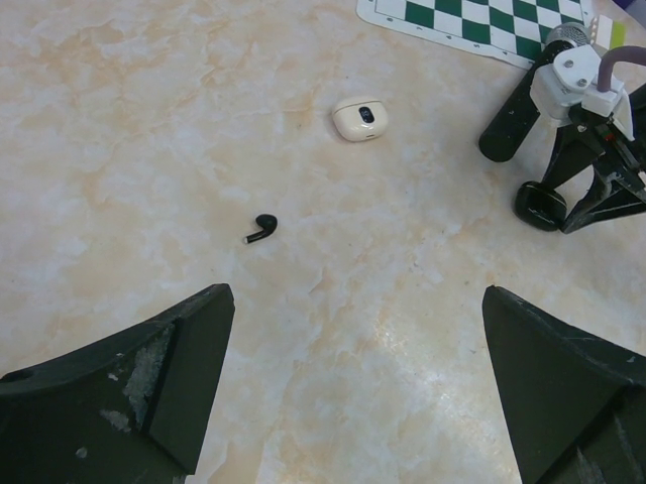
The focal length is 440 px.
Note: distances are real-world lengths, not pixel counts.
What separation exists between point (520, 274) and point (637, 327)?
130 millimetres

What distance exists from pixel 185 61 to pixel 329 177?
18.3cm

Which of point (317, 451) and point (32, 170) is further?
point (32, 170)

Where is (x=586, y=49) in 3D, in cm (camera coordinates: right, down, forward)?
(18.6, -13.5, 29.2)

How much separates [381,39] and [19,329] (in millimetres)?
439

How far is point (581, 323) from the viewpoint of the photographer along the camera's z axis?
39.1 cm

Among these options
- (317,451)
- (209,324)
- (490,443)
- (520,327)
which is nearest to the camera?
(520,327)

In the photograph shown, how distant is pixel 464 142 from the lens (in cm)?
45.3

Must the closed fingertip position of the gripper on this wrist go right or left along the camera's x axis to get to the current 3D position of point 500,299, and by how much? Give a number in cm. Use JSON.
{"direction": "right", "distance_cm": 4.3}

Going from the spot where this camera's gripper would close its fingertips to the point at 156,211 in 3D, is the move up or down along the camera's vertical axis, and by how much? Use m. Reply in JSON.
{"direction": "up", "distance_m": 0.044}

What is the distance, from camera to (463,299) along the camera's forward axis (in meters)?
0.380

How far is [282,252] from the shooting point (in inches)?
14.52

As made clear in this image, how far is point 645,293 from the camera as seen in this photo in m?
0.417

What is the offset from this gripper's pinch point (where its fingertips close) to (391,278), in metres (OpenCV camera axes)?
(0.049, 0.013, 0.227)

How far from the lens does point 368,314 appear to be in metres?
0.360

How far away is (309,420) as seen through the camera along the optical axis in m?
0.320

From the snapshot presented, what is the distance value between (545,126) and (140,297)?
1.501 ft

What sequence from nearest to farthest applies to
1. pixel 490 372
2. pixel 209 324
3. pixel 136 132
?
pixel 209 324
pixel 490 372
pixel 136 132

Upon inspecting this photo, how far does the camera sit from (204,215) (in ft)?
1.215

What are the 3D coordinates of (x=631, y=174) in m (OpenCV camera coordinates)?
(0.237, -0.052, 0.316)

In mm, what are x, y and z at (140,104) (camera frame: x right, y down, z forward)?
(-163, -124, 403)

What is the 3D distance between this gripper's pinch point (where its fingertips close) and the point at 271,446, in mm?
208

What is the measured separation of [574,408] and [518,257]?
0.354 meters

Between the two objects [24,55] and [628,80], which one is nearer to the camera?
[24,55]

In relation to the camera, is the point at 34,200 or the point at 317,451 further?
the point at 34,200

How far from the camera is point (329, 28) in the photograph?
484 millimetres

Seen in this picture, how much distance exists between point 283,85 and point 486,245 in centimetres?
25.5
